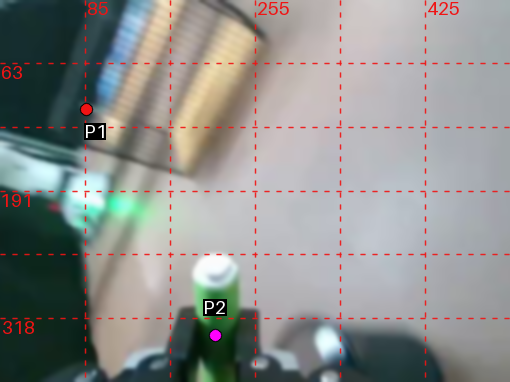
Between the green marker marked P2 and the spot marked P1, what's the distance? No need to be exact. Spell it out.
Six hundred sixty-nine millimetres.
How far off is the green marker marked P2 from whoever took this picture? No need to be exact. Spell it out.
One hundred thirty-five millimetres.
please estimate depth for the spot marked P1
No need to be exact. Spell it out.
Seven hundred twelve millimetres.
